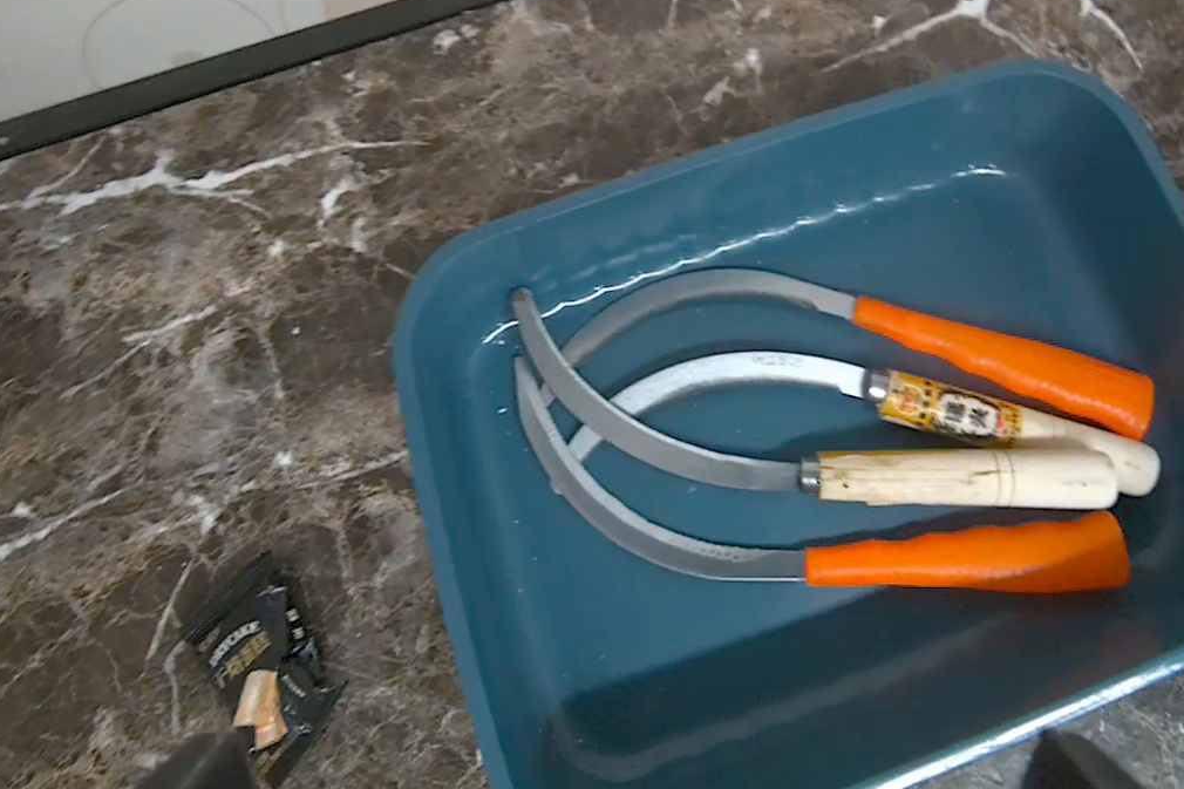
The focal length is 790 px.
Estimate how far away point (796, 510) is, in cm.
37.9
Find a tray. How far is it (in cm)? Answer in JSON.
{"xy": [692, 718], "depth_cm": 35.1}
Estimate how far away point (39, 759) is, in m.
0.35
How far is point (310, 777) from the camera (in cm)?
34.9
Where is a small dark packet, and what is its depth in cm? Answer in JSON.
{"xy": [246, 634], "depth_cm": 34.5}
